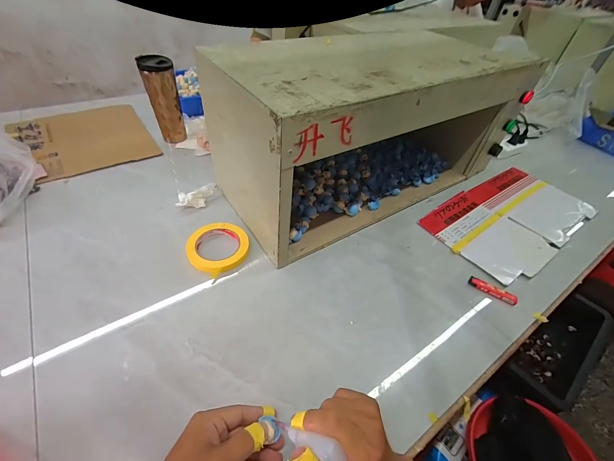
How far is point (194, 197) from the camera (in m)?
0.609
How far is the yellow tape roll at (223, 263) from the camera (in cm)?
54.1
